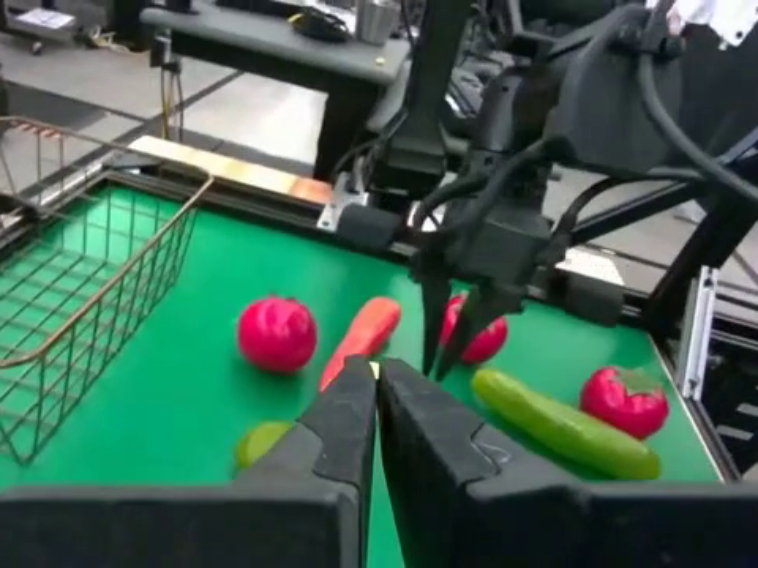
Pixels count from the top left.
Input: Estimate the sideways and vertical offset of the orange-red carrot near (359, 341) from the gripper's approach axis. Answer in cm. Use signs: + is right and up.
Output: (1.5, -14.9)
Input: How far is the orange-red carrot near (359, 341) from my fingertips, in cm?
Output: 36.0
